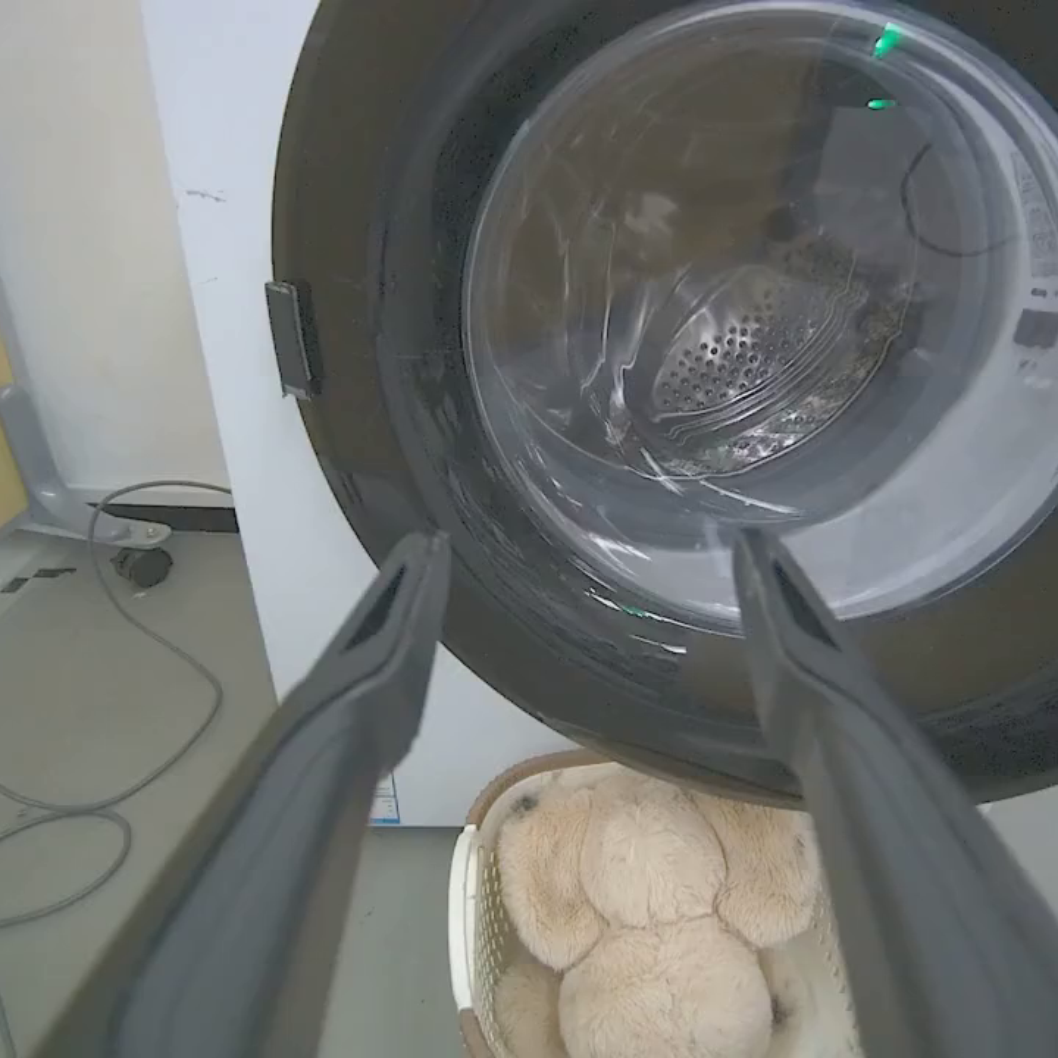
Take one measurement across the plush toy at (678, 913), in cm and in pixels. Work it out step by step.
Real span ≈ 19.8 cm
Opposite edges: (509, 913), (813, 913)
Span in the image = 813 - 509 = 304 px
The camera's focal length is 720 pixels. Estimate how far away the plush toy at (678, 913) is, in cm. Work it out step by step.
Distance from the camera = focal length · real span / span in the image = 720 · 19.8 / 304 = 46.9 cm
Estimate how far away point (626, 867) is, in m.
0.467
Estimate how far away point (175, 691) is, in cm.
77.9
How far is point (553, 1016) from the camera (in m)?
0.466
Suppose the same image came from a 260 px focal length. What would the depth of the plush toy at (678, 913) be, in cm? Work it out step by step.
Distance from the camera = focal length · real span / span in the image = 260 · 19.8 / 304 = 16.9 cm
